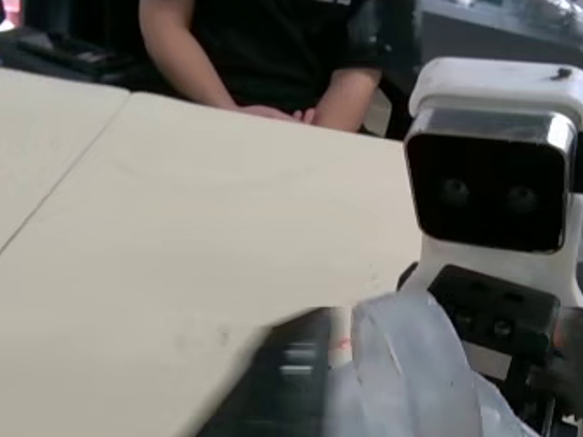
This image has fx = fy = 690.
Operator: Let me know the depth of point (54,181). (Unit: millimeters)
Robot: Approx. 524 mm
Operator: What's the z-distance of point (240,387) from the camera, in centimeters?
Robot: Approx. 9 cm
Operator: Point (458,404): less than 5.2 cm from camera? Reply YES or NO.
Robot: NO
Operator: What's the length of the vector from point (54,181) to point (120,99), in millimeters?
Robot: Approx. 156 mm
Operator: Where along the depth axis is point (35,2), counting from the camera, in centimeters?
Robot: Approx. 119 cm
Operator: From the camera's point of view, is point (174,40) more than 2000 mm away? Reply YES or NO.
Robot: NO
